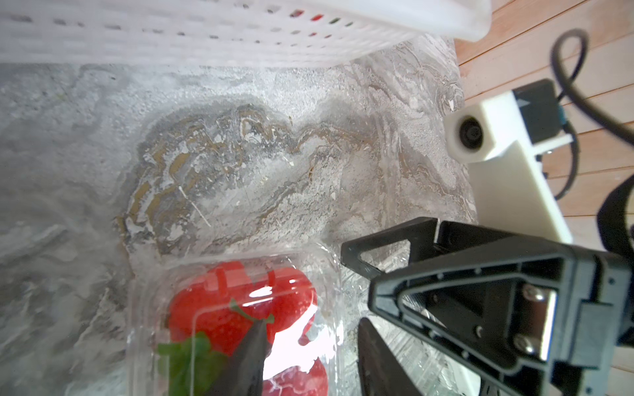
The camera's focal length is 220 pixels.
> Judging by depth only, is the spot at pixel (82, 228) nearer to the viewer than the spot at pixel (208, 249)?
Yes
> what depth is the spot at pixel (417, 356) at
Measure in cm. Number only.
24.4
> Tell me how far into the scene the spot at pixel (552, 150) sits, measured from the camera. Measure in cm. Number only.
11.8
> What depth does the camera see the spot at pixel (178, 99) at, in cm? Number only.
12.2
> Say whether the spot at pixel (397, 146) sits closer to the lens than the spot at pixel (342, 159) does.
No
